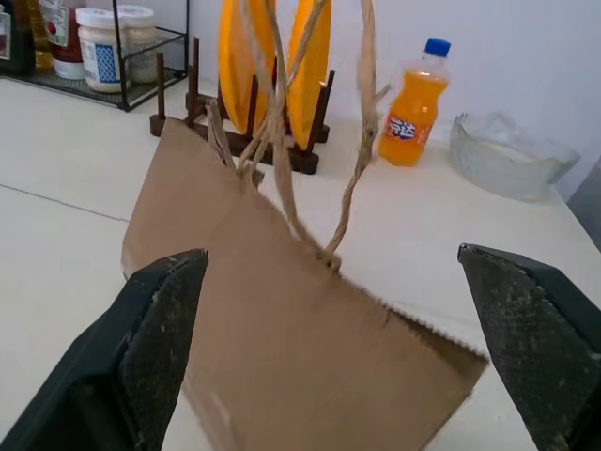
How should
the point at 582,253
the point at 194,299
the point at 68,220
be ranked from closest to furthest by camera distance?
the point at 194,299 < the point at 68,220 < the point at 582,253

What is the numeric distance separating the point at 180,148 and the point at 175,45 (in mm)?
478

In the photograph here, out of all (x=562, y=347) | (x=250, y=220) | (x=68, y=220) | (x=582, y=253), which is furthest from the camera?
(x=582, y=253)

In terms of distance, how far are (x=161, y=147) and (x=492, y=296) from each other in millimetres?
184

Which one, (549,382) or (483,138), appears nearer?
(549,382)

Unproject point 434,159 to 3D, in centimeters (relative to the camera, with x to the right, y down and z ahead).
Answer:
(20.8, -10.0, 55.7)

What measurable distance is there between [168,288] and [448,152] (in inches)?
23.29

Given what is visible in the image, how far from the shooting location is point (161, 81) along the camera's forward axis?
42.2 centimetres

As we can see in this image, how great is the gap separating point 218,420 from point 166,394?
0.392 ft

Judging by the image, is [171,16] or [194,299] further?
[171,16]

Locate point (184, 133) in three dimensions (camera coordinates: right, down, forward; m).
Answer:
(-0.060, -0.049, 0.199)

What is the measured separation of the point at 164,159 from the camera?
0.208 m

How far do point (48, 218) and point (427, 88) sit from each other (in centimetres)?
42.7

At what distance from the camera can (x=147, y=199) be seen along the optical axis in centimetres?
21.8

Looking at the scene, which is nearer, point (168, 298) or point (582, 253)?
point (168, 298)

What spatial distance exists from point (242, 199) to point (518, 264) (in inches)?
4.75

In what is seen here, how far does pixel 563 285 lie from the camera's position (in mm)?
71

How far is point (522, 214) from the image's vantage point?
46.9 cm

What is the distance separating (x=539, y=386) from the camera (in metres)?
0.070

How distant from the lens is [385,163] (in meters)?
0.512

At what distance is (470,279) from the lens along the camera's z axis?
0.099m

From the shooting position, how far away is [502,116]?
1.831ft

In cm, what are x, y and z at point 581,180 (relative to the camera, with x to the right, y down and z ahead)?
(45.1, -7.0, 57.9)
